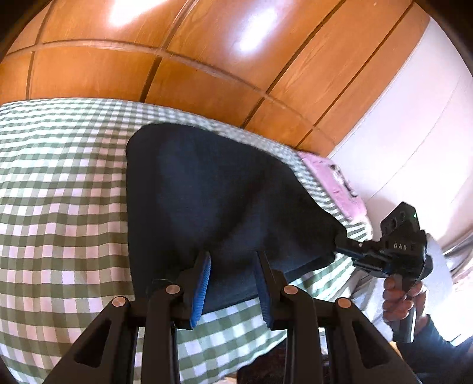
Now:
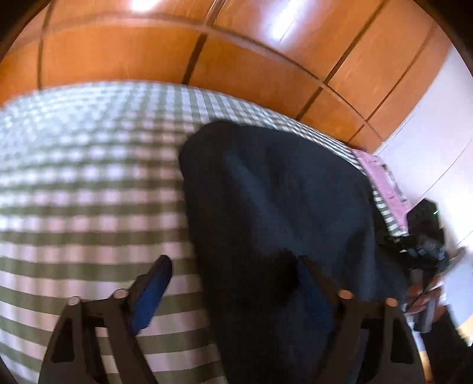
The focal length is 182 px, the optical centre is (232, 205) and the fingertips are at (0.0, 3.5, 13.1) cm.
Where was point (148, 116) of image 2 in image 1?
[109, 123]
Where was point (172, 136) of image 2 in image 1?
[124, 138]
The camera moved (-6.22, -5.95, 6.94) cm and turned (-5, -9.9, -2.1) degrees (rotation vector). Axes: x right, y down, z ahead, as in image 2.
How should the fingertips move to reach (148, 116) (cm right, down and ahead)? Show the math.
Match in image 1: (109, 123)
Lens distortion: too large to triangulate
Depth ≈ 22.0 cm
Right of the camera ≈ -12.1 cm
Down from the camera ≈ -12.9 cm
Offset = (right, down, depth) - fingertips = (-12.1, -12.9, 22.0) - (0.0, 3.5, 13.1) = (-12.1, -16.4, 8.9) cm
Would closing now pinch that exact spot? no
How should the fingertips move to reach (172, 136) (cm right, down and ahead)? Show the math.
Match in image 1: (124, 138)
Lens distortion: too large to triangulate
Depth ≈ 21.4 cm
Right of the camera ≈ -7.8 cm
Down from the camera ≈ -9.0 cm
Offset = (right, down, depth) - fingertips = (-7.8, -9.0, 21.4) - (0.0, 3.5, 13.1) = (-7.8, -12.5, 8.3) cm
Would closing now pinch that exact spot? no
